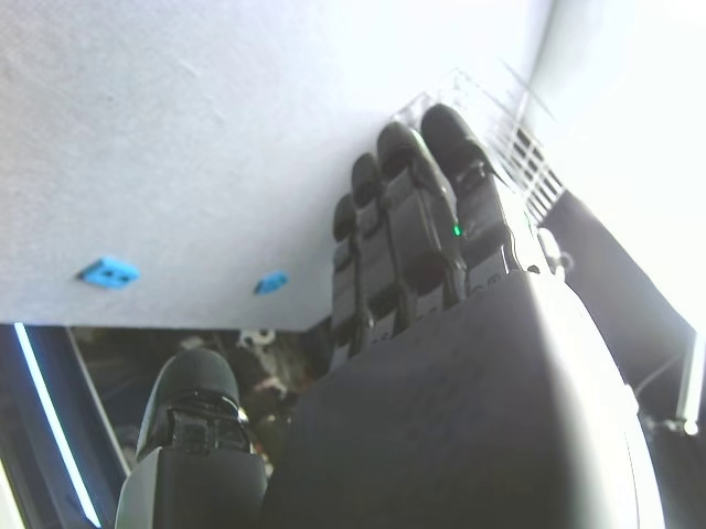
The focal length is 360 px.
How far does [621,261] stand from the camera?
62.7 cm

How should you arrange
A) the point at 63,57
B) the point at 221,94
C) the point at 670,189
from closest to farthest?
the point at 63,57 < the point at 221,94 < the point at 670,189

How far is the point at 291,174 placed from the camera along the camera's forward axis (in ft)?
1.226

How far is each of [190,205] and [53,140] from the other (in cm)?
12.0

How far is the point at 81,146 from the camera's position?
0.225 metres

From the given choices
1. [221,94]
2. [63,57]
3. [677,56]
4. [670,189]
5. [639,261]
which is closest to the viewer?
[63,57]

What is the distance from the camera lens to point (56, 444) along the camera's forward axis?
1.575ft

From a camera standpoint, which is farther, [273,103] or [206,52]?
[273,103]

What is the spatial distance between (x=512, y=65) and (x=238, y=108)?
35.1 cm

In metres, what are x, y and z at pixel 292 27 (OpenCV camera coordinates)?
(-0.057, -0.170, 0.241)

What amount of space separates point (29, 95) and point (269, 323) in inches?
23.70

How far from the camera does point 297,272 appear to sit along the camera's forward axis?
0.609 m

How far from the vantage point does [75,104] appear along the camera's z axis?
202 millimetres

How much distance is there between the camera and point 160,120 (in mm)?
242

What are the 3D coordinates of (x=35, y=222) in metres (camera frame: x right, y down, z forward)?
(-0.240, -0.042, 0.249)

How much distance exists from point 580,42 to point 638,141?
143mm

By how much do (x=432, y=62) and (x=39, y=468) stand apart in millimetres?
669

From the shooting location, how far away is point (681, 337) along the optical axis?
0.602 metres

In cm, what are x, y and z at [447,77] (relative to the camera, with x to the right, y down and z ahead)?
(7.4, -21.9, 38.8)

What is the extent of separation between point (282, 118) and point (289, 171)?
0.070 m

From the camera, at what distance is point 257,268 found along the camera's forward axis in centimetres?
51.2

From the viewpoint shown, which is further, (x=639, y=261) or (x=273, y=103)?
(x=639, y=261)

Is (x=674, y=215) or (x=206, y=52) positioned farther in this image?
(x=674, y=215)
